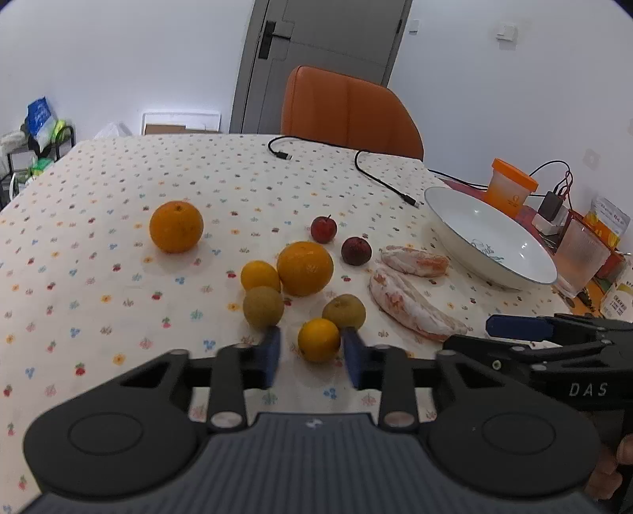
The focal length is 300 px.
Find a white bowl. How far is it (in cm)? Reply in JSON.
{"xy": [489, 243], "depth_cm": 36.1}
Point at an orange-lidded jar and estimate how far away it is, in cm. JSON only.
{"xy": [510, 186], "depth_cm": 43.7}
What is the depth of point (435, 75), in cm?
116.7
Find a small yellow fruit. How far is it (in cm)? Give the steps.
Position in the image: (319, 338)
Edge pixels: (318, 318), (318, 362)
Size in pixels = 362 - 318 = 44 px
Real size ≈ 2.5 cm
Distance = focal length * real size / size in pixels = 300 * 2.5 / 44 = 17.0 cm
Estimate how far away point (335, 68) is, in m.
1.445
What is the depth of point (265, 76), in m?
1.385
